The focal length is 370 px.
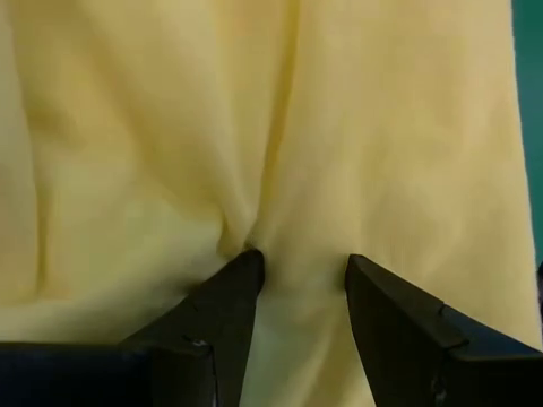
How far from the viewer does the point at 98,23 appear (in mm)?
76

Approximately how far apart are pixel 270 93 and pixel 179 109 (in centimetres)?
2.4

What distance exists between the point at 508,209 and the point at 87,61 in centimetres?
12.8

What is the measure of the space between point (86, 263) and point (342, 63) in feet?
0.263

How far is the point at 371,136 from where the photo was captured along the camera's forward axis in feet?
0.336

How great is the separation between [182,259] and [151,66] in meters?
0.046

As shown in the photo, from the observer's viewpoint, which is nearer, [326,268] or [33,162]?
[33,162]

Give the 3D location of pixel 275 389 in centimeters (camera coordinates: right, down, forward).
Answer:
(0.1, 5.7, 11.0)

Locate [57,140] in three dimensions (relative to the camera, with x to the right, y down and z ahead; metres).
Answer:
(-0.049, -0.014, 0.081)

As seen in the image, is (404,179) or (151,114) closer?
(151,114)

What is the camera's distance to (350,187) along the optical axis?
102 mm

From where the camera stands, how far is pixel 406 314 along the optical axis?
0.226 feet

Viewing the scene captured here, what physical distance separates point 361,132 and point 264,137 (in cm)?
2.7

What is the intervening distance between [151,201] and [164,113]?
2.2 cm

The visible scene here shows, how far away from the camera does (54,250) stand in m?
0.082

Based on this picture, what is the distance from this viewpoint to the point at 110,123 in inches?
3.29

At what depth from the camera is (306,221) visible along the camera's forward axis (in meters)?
0.100

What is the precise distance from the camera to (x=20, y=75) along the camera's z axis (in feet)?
0.249

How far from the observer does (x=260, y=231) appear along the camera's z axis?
101mm

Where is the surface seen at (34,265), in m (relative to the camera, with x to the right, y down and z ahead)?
(-0.055, 0.014, 0.082)
